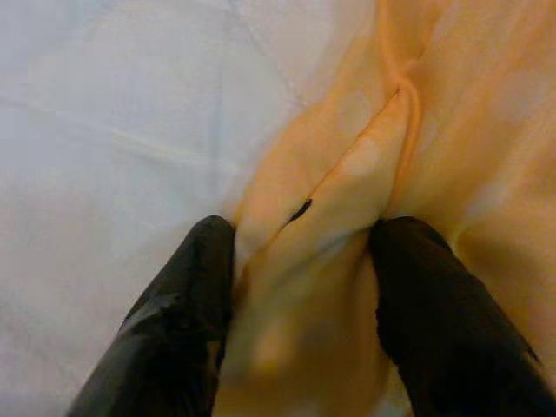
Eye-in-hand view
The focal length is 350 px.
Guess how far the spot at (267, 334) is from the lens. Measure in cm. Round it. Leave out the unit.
9
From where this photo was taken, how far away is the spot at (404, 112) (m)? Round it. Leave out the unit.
0.09
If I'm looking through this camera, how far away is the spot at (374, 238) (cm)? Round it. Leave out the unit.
9
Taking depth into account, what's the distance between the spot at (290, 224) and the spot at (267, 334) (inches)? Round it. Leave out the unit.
1
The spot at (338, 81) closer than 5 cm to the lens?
No
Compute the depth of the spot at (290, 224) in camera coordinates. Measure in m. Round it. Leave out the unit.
0.09
